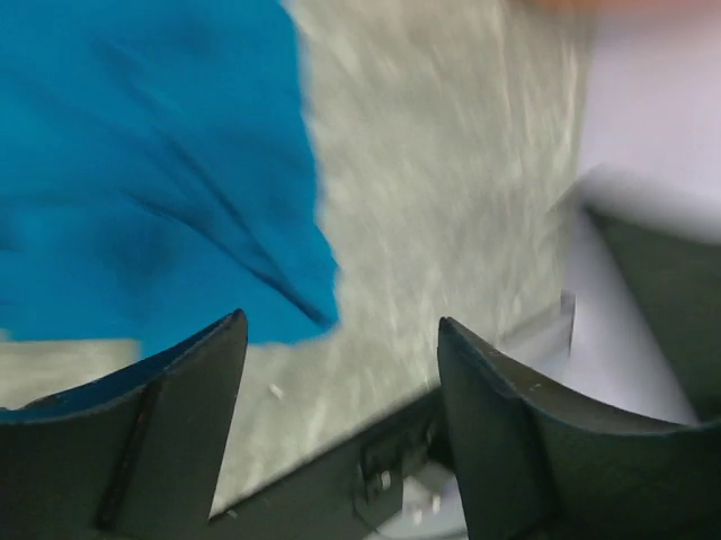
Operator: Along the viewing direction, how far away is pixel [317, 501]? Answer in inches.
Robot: I'd estimate 14.3 inches.
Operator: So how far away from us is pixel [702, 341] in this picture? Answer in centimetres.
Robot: 11.5 centimetres from the camera.
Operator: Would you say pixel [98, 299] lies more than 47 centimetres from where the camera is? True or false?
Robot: false
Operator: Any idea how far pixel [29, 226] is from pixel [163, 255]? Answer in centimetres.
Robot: Looks like 5.8 centimetres.
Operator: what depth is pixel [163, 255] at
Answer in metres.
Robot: It's about 0.227 metres away.
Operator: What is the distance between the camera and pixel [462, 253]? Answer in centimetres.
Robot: I'd estimate 41.5 centimetres.
